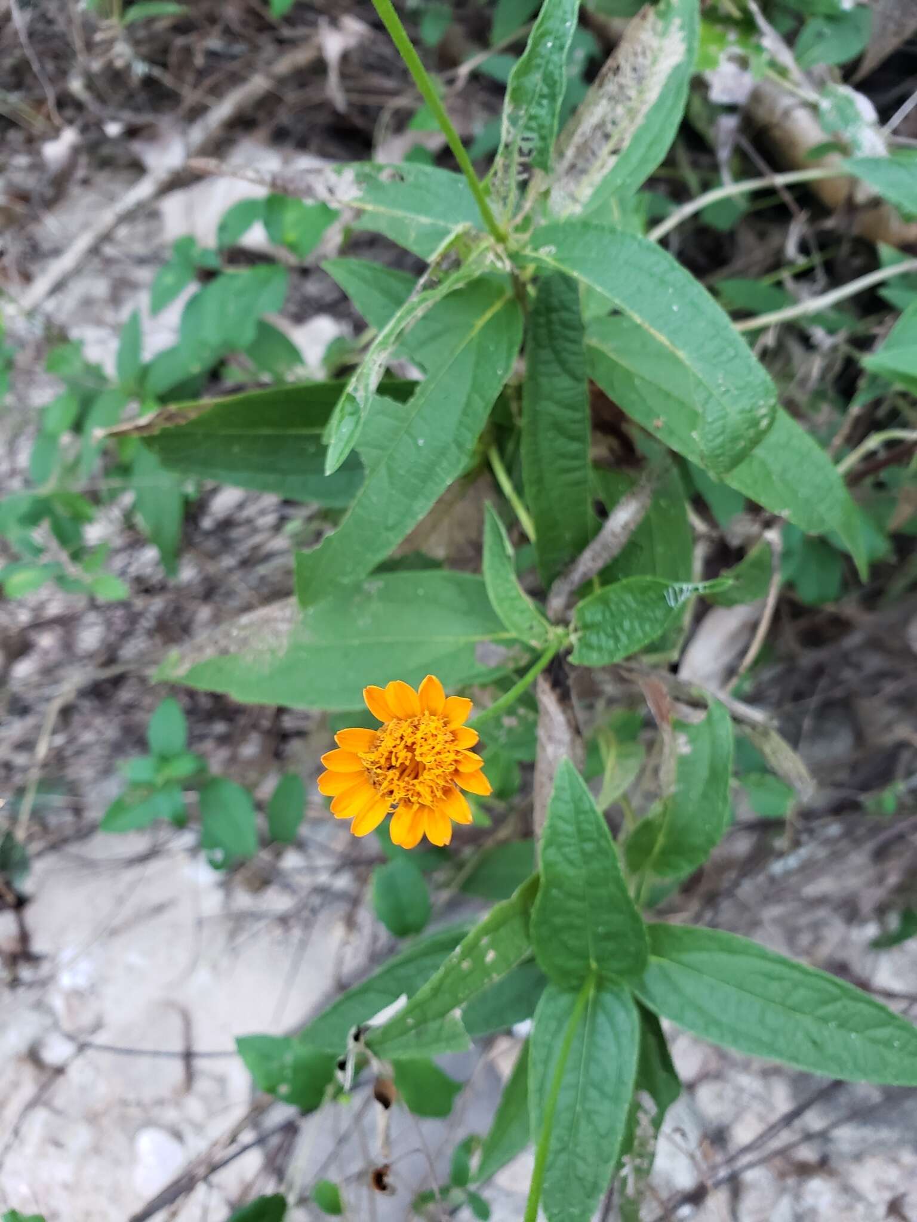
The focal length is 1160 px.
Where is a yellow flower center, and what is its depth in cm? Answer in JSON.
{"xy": [412, 760], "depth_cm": 23.5}
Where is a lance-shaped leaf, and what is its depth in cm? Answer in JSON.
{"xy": [345, 643], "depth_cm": 28.7}
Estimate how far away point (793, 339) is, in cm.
36.7
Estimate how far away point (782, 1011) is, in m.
0.25
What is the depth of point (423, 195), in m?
0.26
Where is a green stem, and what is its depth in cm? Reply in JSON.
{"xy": [510, 491], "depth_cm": 29.3}
